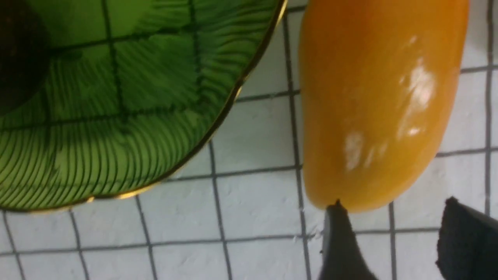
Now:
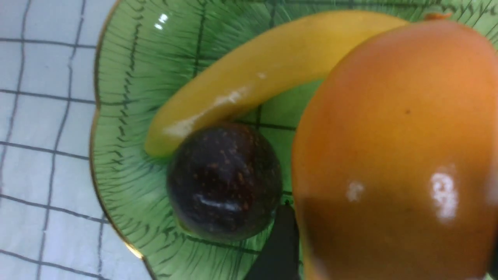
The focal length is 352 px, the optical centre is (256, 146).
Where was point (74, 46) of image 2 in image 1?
out of view
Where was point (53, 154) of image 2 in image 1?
out of view
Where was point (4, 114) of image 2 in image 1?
out of view
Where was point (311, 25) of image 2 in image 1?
out of view
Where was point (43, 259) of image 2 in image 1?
out of view
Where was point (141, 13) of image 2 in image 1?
out of view
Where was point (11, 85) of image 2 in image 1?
out of view
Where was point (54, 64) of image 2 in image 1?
out of view
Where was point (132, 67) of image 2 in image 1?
out of view
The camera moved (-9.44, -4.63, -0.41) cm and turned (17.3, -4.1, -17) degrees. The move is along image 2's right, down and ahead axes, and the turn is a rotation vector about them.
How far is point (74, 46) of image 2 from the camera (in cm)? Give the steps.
Same point in image 1: out of view, so can't triangulate
Depth by eye ≈ 27.8 cm
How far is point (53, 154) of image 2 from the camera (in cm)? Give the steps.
Same point in image 1: out of view, so can't triangulate
Depth by eye ≈ 27.2 cm
